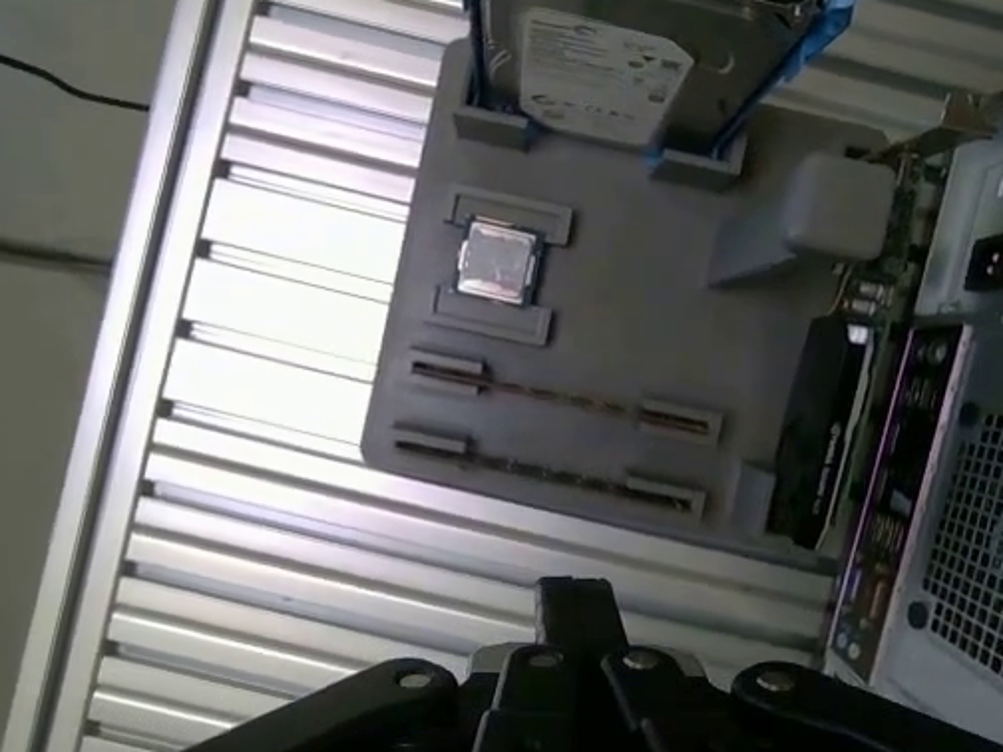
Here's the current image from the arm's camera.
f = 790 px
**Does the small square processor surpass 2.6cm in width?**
yes

